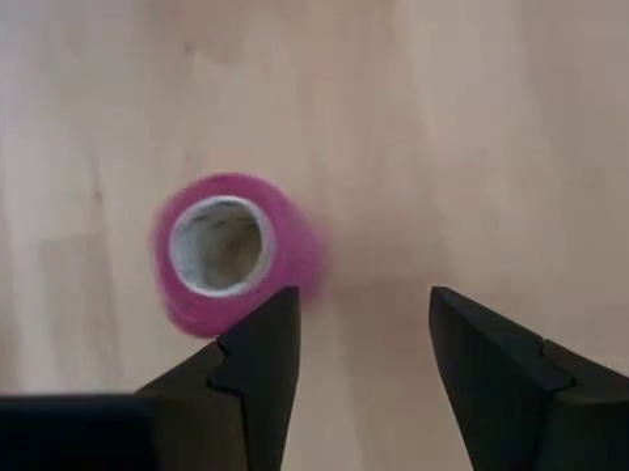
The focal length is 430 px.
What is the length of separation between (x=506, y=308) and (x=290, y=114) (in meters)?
0.12

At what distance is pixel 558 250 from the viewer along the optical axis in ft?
0.51

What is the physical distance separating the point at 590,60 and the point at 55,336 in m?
0.25

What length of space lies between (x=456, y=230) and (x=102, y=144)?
0.16m

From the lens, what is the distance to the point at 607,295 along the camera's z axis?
15.2 centimetres

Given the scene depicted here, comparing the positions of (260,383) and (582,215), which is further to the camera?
(582,215)

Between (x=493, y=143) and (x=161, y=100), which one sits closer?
(x=493, y=143)

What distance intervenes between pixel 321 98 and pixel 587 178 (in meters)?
0.11

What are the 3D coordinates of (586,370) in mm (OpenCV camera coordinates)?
(41, 20, 62)

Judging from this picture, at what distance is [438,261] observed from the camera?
0.534 ft

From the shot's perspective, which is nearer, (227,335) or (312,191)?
(227,335)

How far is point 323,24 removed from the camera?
0.589 feet

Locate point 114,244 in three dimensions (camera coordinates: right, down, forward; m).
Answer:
(-0.086, 0.004, 0.185)

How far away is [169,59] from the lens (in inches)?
7.47

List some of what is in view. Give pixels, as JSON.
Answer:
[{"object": "pink tape roll", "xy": [220, 255]}]

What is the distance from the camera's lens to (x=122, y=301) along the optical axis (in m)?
0.18

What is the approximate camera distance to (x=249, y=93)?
0.18 m

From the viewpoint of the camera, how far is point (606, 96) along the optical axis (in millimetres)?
158
